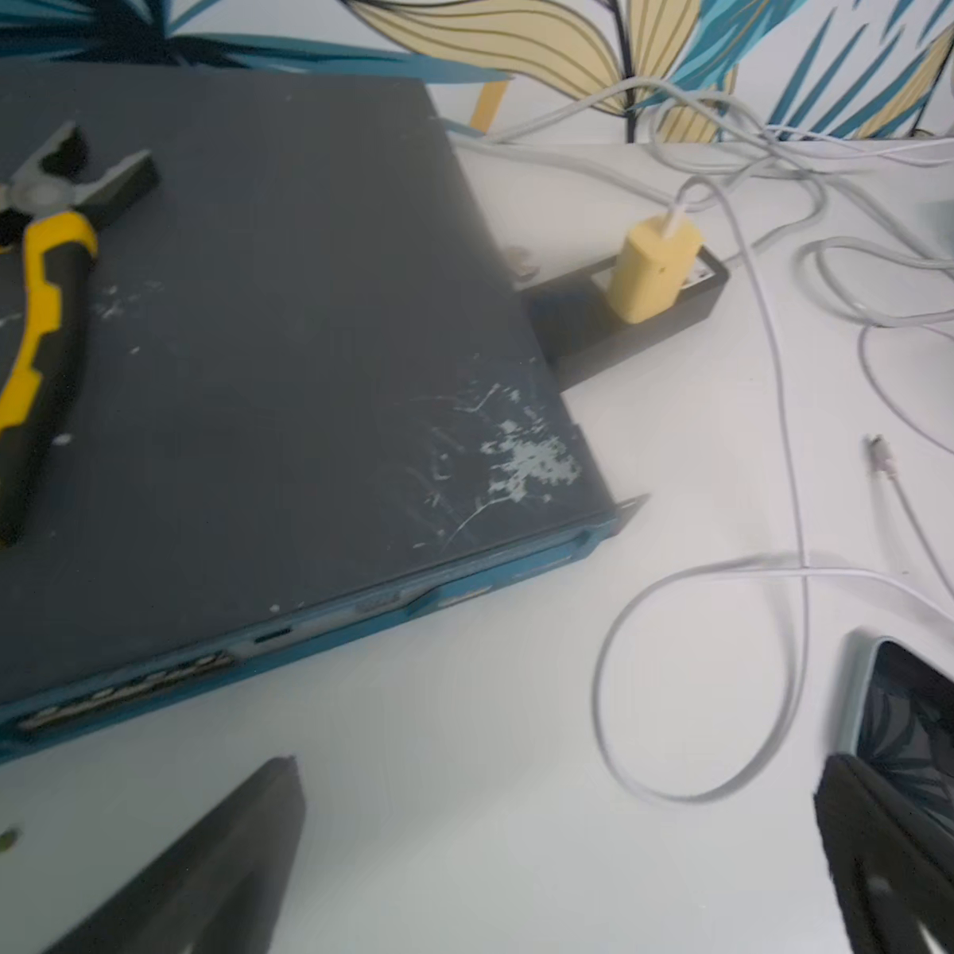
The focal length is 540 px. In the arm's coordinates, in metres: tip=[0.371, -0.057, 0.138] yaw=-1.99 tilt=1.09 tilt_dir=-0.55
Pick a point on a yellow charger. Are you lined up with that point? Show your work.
Yellow charger: at (653, 269)
Spot straight below the gripper: (476, 827)
Offset right in the image: about 0.066 m
Offset up in the image: about 0.230 m
Image right, in the arm's axes = (cos(yaw), sin(yaw)) = (cos(-1.99), sin(-1.99)) = (-0.407, -0.913)
Image up, in the arm's axes = (-sin(yaw), cos(yaw)) = (0.913, -0.407)
Move = offset right * image right + offset up * image up = 0.066 * (-0.407, -0.913) + 0.230 * (0.913, -0.407) = (0.183, -0.154) m
New position = tip + move = (0.371, -0.057) + (0.183, -0.154) = (0.554, -0.211) m
Length of the move = sqrt(0.183^2 + (-0.154)^2) = 0.239 m
Lined up (within 0.02 m)? 0.239 >= 0.02, so no
